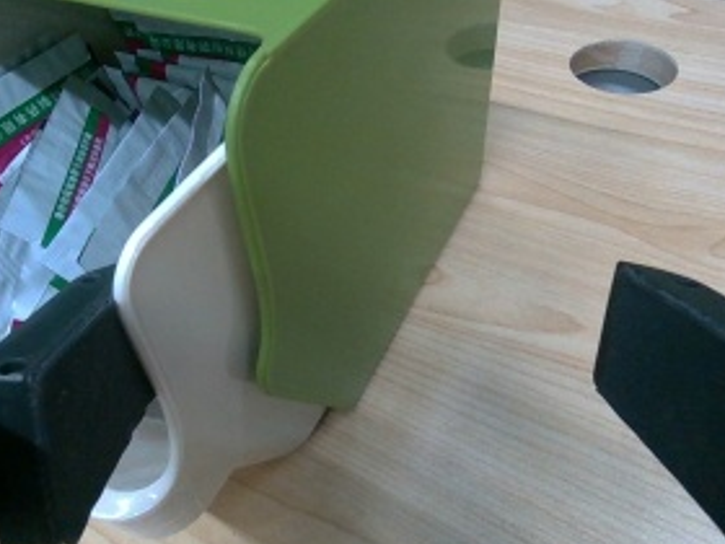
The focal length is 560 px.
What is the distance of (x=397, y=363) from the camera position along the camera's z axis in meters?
0.195

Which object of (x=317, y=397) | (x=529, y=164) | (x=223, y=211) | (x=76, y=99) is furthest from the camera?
(x=529, y=164)

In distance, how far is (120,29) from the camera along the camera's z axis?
176 mm

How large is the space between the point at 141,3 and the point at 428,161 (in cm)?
9.6

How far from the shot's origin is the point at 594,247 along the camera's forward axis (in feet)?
0.726

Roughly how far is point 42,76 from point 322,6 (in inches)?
5.04

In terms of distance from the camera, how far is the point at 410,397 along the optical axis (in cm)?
18.7

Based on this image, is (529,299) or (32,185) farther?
(529,299)

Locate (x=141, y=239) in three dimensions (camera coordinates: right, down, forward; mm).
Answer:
(-30, -4, 73)

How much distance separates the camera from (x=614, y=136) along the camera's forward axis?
262 millimetres

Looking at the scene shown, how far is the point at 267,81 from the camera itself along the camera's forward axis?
0.085 metres

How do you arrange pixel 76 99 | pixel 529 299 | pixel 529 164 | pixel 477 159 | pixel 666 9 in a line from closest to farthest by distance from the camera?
pixel 76 99, pixel 529 299, pixel 477 159, pixel 529 164, pixel 666 9

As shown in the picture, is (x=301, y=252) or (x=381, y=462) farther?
(x=381, y=462)

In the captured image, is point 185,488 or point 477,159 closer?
point 185,488

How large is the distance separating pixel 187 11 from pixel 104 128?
3.97 inches

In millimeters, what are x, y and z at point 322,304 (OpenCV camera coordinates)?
(-10, 8, 132)

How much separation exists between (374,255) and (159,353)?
81 millimetres

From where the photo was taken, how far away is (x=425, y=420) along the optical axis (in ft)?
0.594

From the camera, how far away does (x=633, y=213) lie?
0.231 m

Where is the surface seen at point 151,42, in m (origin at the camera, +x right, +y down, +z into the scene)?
(-0.067, -0.073, 0.174)

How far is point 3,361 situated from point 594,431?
0.538 feet

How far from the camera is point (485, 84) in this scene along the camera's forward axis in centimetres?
20.3

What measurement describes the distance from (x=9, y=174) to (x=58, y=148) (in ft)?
0.061
